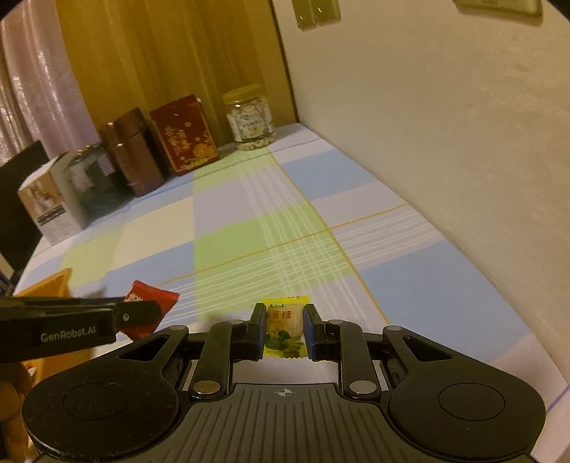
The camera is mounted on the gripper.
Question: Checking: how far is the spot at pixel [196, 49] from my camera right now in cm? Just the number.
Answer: 47.3

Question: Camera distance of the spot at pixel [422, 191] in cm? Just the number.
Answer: 29.8

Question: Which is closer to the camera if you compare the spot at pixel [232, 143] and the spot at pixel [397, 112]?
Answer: spot at pixel [397, 112]

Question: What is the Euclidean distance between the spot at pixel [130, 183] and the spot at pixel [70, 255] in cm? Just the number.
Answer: 21.9

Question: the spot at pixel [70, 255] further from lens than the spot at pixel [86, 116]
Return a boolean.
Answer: false

